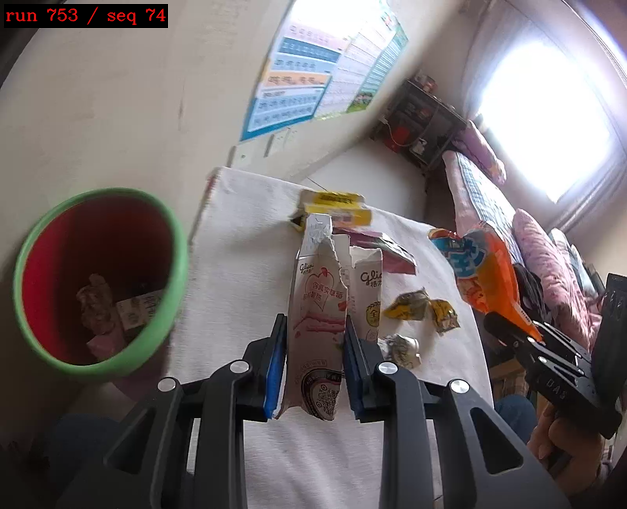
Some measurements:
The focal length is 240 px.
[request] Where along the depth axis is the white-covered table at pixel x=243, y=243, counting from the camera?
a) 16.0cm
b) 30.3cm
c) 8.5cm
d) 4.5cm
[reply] b)
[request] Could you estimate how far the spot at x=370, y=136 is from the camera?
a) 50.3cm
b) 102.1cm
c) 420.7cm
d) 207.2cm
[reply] d)
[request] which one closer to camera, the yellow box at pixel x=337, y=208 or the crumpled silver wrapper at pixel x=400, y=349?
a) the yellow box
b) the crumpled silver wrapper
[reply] b)
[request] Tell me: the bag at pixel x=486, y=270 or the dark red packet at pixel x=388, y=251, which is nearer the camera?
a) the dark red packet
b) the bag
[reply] b)
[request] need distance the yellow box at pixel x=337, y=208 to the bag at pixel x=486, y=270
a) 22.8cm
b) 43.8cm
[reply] a)
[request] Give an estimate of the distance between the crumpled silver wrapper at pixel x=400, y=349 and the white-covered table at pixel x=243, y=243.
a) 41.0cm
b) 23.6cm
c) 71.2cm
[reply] b)
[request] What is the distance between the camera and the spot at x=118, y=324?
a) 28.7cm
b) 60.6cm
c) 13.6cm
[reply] a)
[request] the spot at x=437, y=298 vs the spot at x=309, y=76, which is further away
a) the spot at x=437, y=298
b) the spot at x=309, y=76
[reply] b)
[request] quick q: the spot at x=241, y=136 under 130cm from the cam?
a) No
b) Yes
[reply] b)
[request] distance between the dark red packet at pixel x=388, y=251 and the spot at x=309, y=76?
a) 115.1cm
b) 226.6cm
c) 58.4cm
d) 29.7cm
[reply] c)
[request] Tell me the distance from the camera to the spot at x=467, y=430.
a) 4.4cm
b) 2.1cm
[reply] a)
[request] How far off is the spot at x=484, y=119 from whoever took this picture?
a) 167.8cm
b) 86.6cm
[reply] a)
